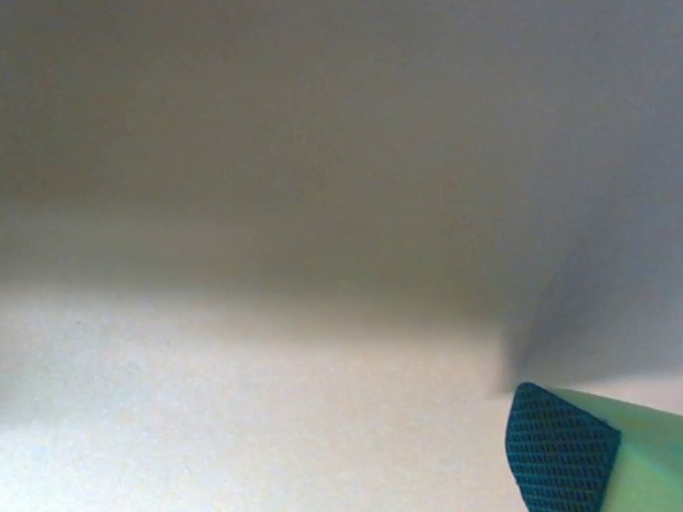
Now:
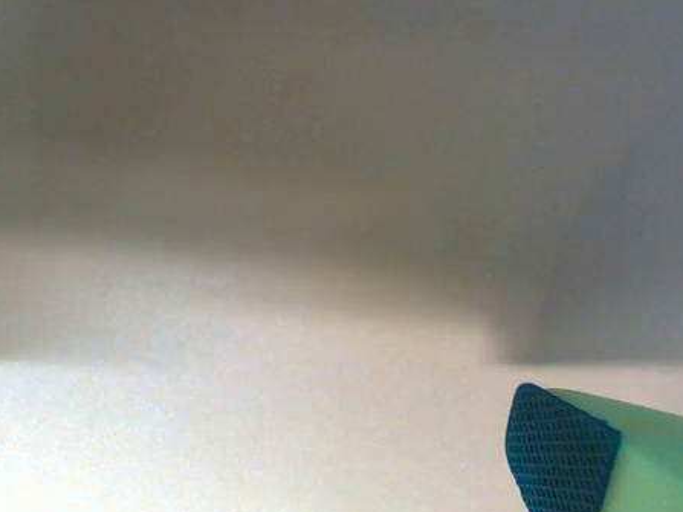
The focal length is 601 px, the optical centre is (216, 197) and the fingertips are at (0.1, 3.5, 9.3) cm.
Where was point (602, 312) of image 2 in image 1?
[609, 318]
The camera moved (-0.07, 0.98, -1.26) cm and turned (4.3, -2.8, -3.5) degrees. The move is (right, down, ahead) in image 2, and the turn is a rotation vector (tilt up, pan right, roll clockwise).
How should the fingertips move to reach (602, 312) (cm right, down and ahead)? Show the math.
Same point in image 1: (609, 318)
Lens distortion: small
Without the rotation = (609, 318) rotated by (-4.3, 2.8, 3.5) degrees = (651, 397)
Parallax in y = 397 - 312 = 85 px
Pixels from centre = 397 - 197 = 200 px
Depth = (focal length · move down - pixels from centre · move ahead) / parallax = (601 · 0.98 - 200 · (-1.26)) / 85 = (588.98 - (-252)) / 85 = 840.98 / 85 = 9.9 cm
Right of the camera = (x - centre x) · depth / focal length = (602 - 216) · 9.9 / 601 = 6.4 cm
Down from the camera = (y - centre y) · depth / focal length = (312 - 197) · 9.9 / 601 = 1.9 cm
Offset = (right, down, depth) - fingertips = (6.4, 1.9, 9.9) - (0.1, 3.5, 9.3) = (6.3, -1.6, 0.6) cm
Between the fingers? no
